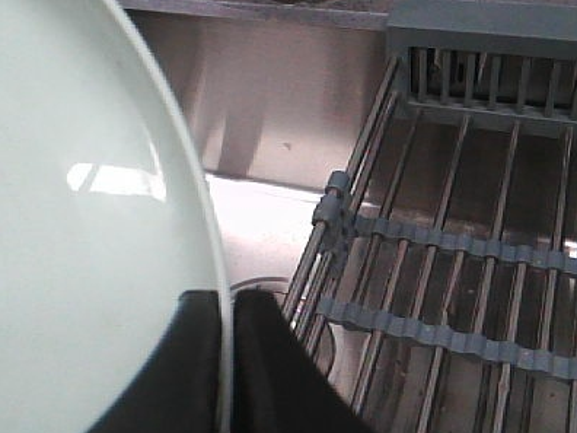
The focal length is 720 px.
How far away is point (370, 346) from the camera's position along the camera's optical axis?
416 millimetres

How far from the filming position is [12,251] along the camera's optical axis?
5.85 inches

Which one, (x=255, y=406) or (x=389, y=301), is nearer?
(x=255, y=406)

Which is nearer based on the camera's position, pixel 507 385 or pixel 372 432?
pixel 372 432

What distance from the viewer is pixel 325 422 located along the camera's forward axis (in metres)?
0.081

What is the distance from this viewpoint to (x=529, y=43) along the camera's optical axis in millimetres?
486

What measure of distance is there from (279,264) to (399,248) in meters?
0.202

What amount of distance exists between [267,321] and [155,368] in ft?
0.066

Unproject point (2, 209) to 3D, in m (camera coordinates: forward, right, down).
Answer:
(0.148, -0.060, -0.001)

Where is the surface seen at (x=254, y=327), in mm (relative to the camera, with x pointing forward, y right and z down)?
(103, -5, 16)

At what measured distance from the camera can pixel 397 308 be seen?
45.4 centimetres

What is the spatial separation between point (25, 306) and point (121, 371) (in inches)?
0.98

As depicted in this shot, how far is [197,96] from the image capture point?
64.0 centimetres

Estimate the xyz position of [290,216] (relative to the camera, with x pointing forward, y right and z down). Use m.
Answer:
(0.672, 0.002, 0.000)

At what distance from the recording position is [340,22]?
1.759 feet

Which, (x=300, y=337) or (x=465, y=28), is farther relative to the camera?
(x=465, y=28)

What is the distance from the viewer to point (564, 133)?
519 millimetres

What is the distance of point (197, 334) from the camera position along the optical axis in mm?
99

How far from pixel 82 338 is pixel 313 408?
0.257 feet

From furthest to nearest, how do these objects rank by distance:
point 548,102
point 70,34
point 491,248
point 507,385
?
point 548,102
point 491,248
point 507,385
point 70,34

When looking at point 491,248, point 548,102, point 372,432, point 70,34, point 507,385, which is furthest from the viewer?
point 548,102

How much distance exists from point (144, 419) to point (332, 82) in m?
0.514
